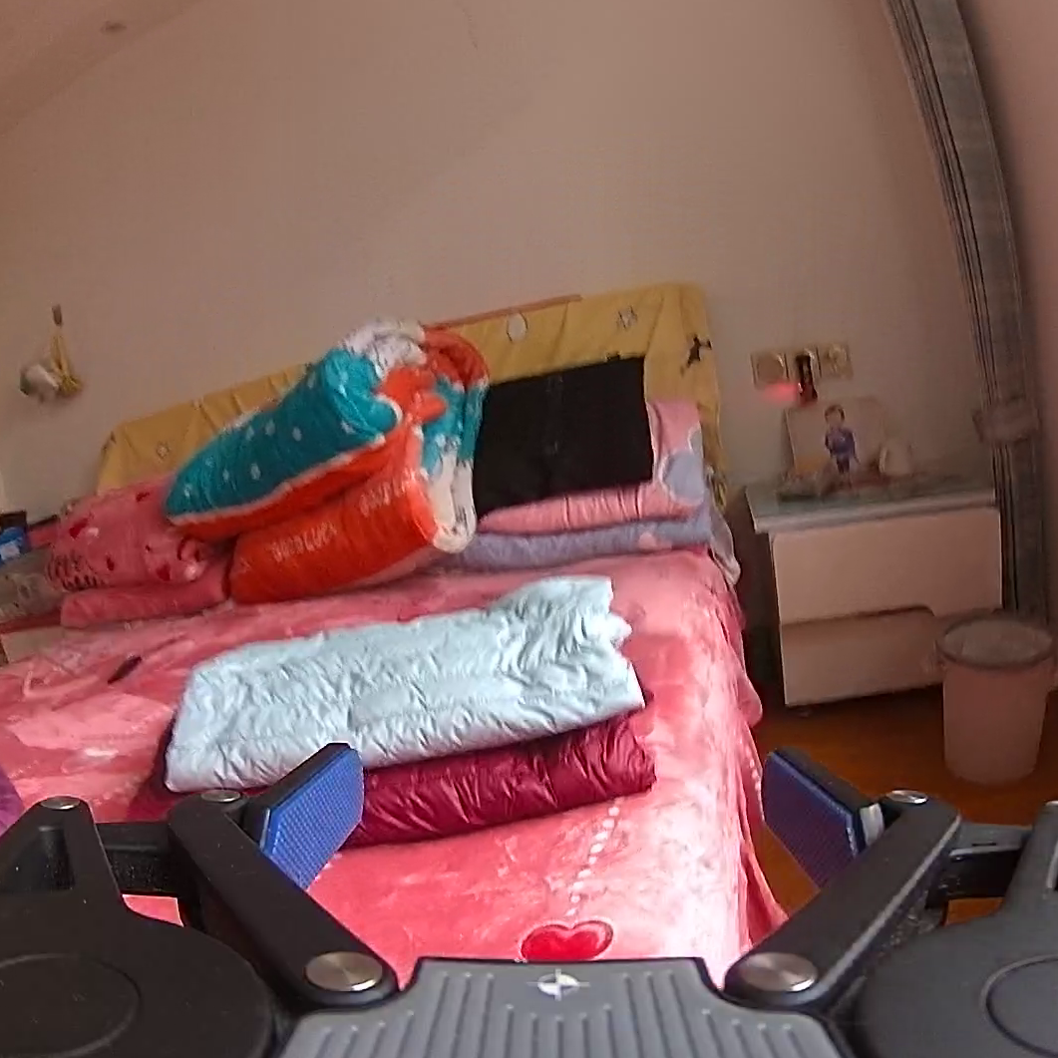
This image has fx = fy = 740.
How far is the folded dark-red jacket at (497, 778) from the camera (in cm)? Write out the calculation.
Actual size ≈ 6.4 cm
Endpoints: (492, 751), (508, 824)
Size in the image = sqrt((508 - 492)^2 + (824 - 751)^2) = 75 px
Distance = focal length * actual size / size in the image = 740 * 6.4 / 75 = 63.1 cm
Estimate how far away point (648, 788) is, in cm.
62.6
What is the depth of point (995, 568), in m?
1.36
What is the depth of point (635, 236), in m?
1.72
